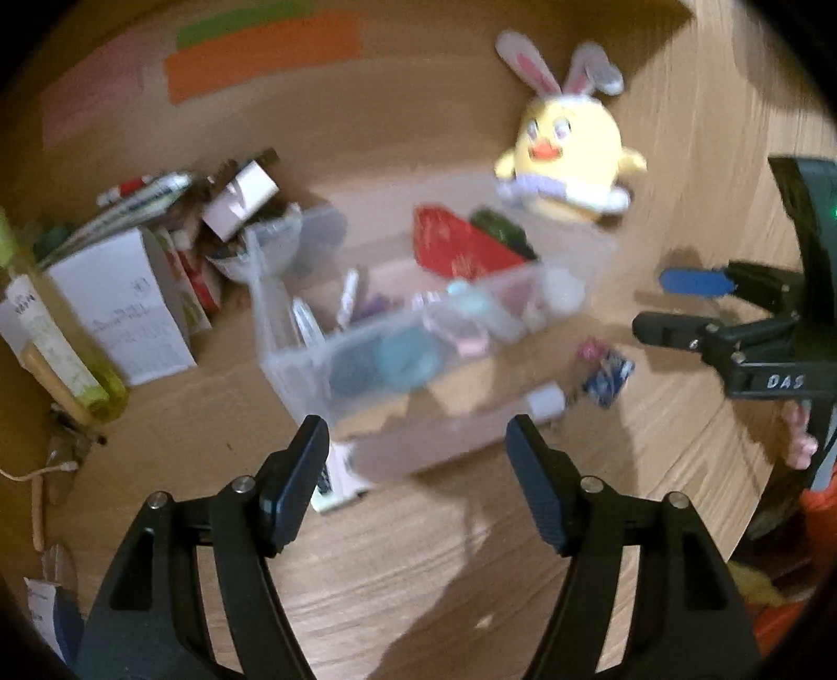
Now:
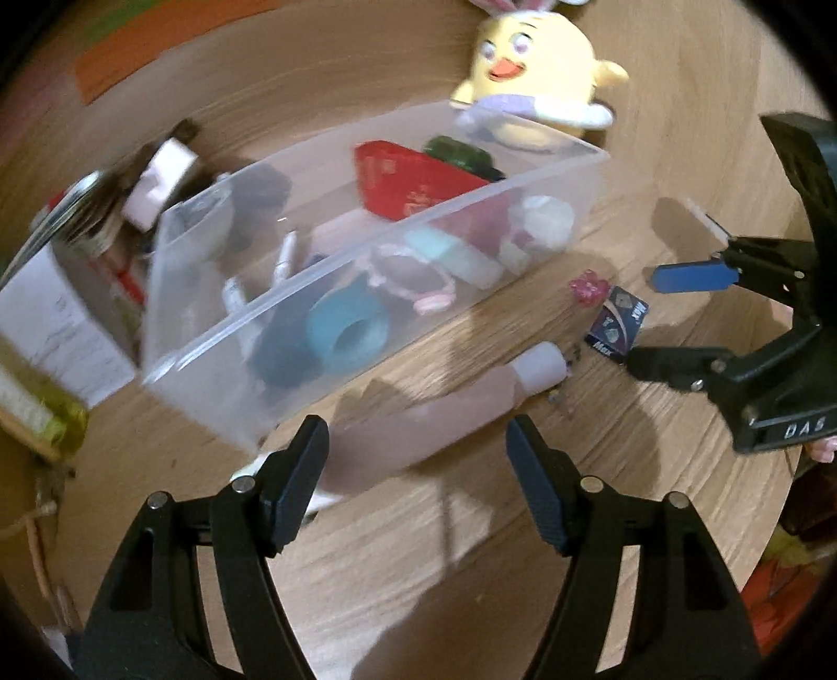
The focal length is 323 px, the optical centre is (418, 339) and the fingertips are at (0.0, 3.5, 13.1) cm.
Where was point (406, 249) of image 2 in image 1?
[453, 305]
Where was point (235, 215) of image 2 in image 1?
[301, 243]
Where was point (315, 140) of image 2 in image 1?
[378, 192]
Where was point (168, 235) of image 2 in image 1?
[254, 252]
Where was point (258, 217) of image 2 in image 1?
[319, 248]
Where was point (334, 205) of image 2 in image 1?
[388, 251]
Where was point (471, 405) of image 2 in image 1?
[496, 422]
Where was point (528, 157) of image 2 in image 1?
[554, 230]
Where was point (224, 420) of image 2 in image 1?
[302, 413]
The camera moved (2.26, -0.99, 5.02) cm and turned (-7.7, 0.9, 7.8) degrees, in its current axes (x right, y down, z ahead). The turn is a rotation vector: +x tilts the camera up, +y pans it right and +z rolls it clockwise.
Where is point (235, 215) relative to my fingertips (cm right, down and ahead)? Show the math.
Match in image 1: (301, 243)
Lens distortion: too large to triangulate
Depth by eye ≈ 20.1 cm
Right of the camera ≈ -13.7 cm
Down from the camera ≈ -9.3 cm
Offset = (right, down, depth) - fingertips = (-13.7, -9.3, 20.1) - (0.0, 3.5, 13.1) = (-13.7, -12.8, 7.0) cm
Would closing now pinch that exact spot? no
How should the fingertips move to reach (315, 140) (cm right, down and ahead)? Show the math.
Match in image 1: (378, 192)
Lens distortion: too large to triangulate
Depth by eye ≈ 19.8 cm
Right of the camera ≈ -7.7 cm
Down from the camera ≈ -14.8 cm
Offset = (right, down, depth) - fingertips = (-7.7, -14.8, 19.8) - (0.0, 3.5, 13.1) = (-7.7, -18.3, 6.7) cm
Would closing now pinch that exact spot? no
